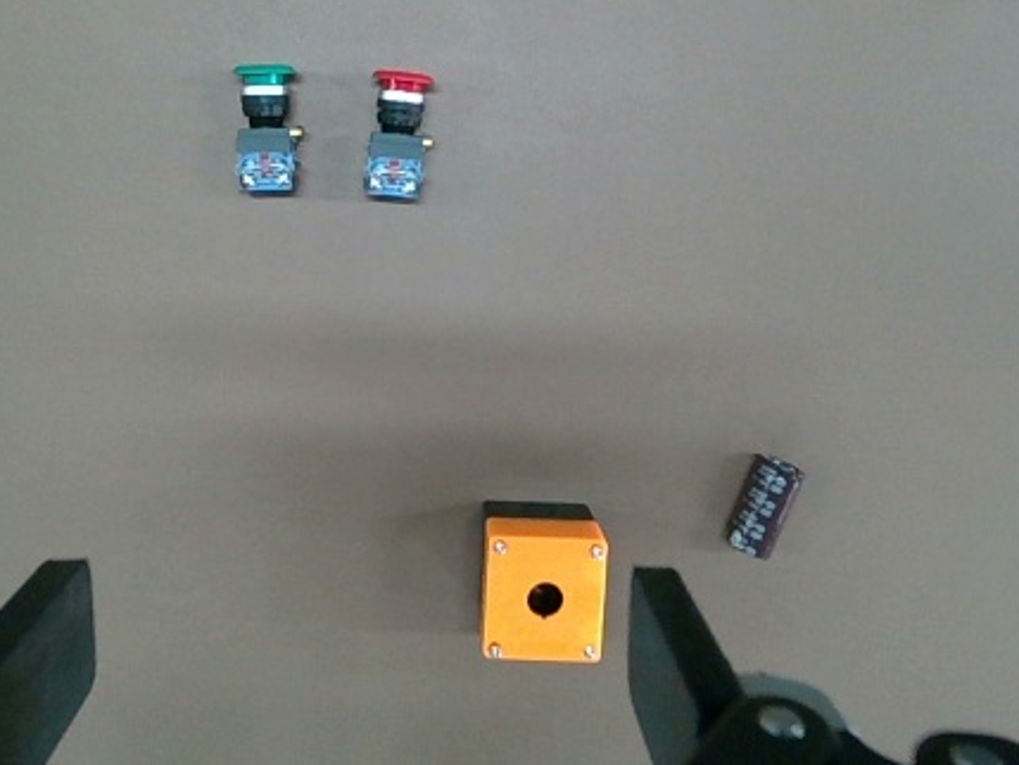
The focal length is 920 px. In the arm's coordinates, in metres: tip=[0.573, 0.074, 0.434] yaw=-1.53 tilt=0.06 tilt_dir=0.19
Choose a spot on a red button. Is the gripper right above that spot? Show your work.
Red button: at (404, 129)
Spot straight below the gripper: (414, 308)
Gap right in the picture ~ -0.004 m
Gap up in the picture ~ 0.114 m
Picture right, in the arm's axes = (cos(yaw), sin(yaw)) = (cos(-1.53), sin(-1.53)) = (0.041, -0.999)
Picture up, in the arm's axes = (-sin(yaw), cos(yaw)) = (0.999, 0.041)
Move = gap right * picture right + gap up * picture up = -0.004 * (0.041, -0.999) + 0.114 * (0.999, 0.041) = (0.114, 0.009) m
Target = tip + move = (0.573, 0.074) + (0.114, 0.009) = (0.687, 0.083) m
Length of the move = sqrt(0.114**2 + 0.009**2) = 0.114 m
Lined up (within 0.02 m)? 0.114 >= 0.02, so no
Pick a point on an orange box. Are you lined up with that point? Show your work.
Orange box: at (542, 585)
Spot straight below the gripper: (414, 308)
Gap right in the picture ~ 0.077 m
Gap up in the picture ~ -0.167 m
Picture right, in the arm's axes = (cos(yaw), sin(yaw)) = (cos(-1.53), sin(-1.53)) = (0.041, -0.999)
Picture up, in the arm's axes = (-sin(yaw), cos(yaw)) = (0.999, 0.041)
Move = gap right * picture right + gap up * picture up = 0.077 * (0.041, -0.999) + (-0.167) * (0.999, 0.041) = (-0.164, -0.084) m
Target = tip + move = (0.573, 0.074) + (-0.164, -0.084) = (0.409, -0.010) m
Length of the move = sqrt((-0.164)**2 + (-0.084)**2) = 0.184 m
Lined up (within 0.02 m)? 0.184 >= 0.02, so no
